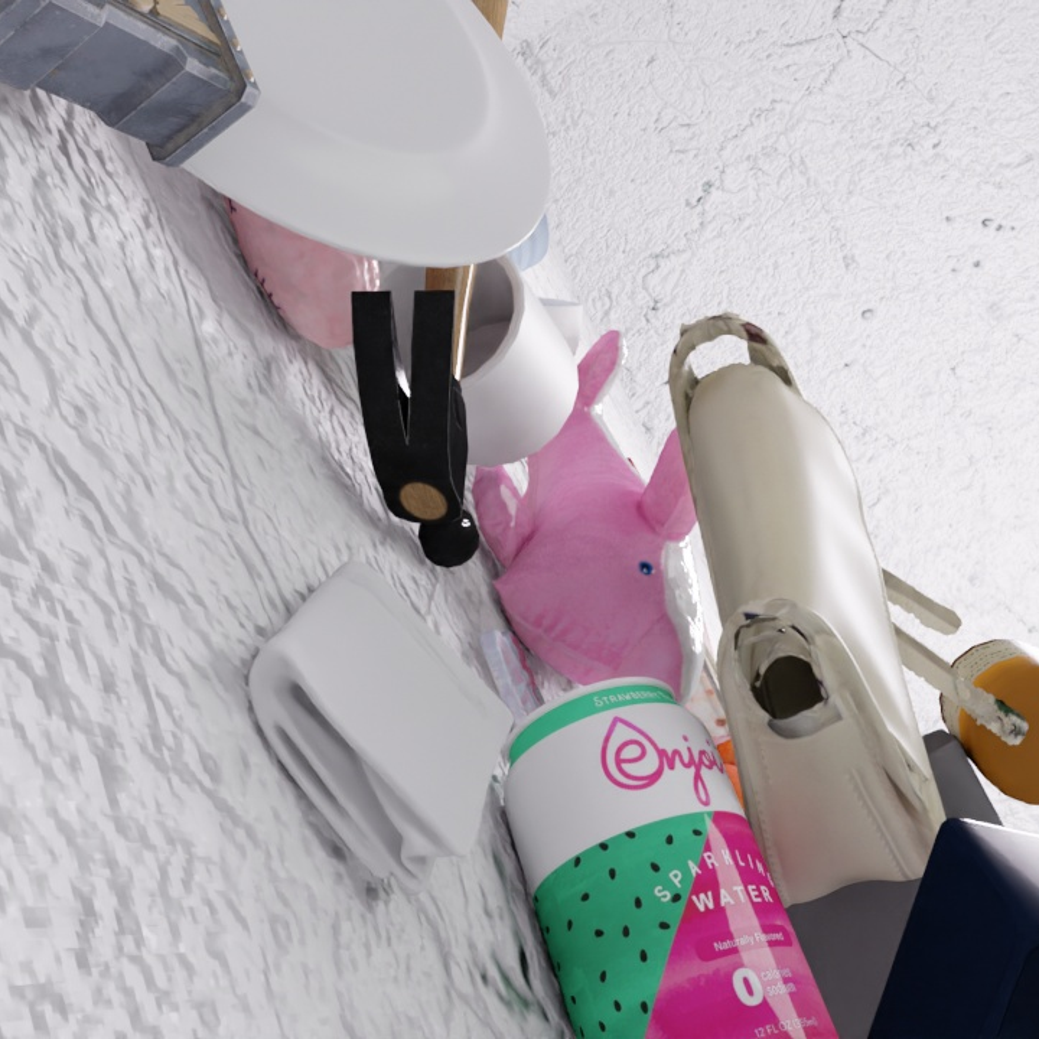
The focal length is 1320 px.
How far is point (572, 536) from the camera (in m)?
0.69
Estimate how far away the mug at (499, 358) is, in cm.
69.9
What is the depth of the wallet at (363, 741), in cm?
40.7
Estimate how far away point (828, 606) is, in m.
0.52
